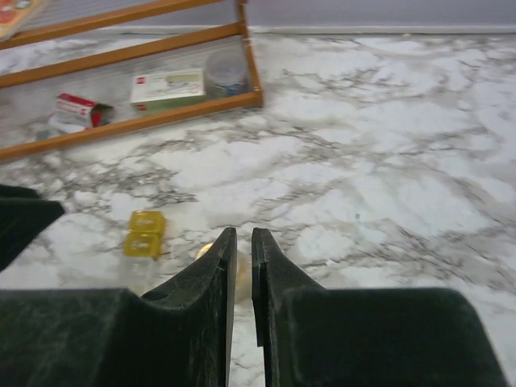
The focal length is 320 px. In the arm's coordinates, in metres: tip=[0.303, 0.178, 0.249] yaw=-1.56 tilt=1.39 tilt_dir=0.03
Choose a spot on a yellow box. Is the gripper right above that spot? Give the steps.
Yellow box: pixel (147, 222)
Going straight down, the gripper lands at: (278, 312)
Offset right in the image ≈ -0.155 m
Offset up in the image ≈ 0.107 m
Image right, in the arm's axes = (cos(yaw), sin(yaw)) = (cos(-1.56), sin(-1.56)) = (0.011, -1.000)
Image up, in the arm's axes = (-sin(yaw), cos(yaw)) = (1.000, 0.011)
Move = offset right * image right + offset up * image up = -0.155 * (0.011, -1.000) + 0.107 * (1.000, 0.011) = (0.105, 0.156) m
New position = tip + move = (0.303, 0.178) + (0.105, 0.156) = (0.408, 0.334) m
Length of the move = sqrt(0.105^2 + 0.156^2) = 0.188 m
Lined up (within 0.02 m)? 0.188 >= 0.02, so no
